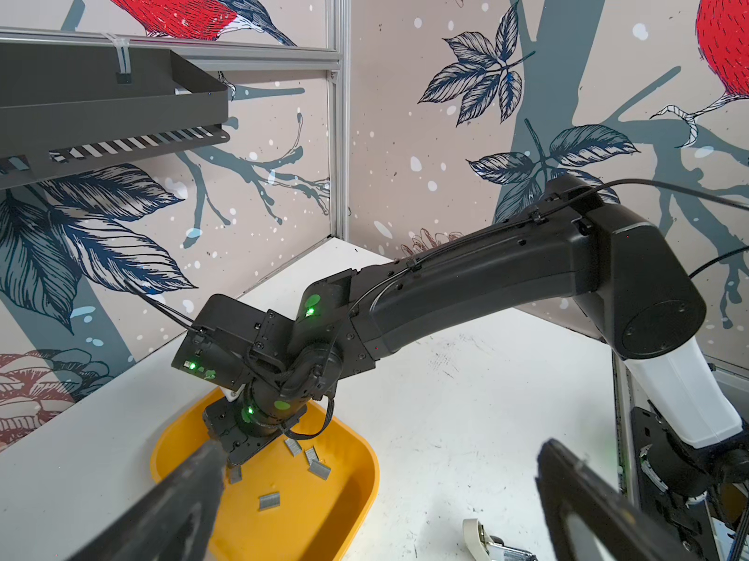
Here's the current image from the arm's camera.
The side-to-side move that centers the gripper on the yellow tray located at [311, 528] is 0.075 meters left.
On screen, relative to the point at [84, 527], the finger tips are higher.
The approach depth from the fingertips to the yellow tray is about 0.140 meters.
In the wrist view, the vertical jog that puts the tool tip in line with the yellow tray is 0.317 meters down.
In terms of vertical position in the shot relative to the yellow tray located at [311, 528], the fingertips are further up.
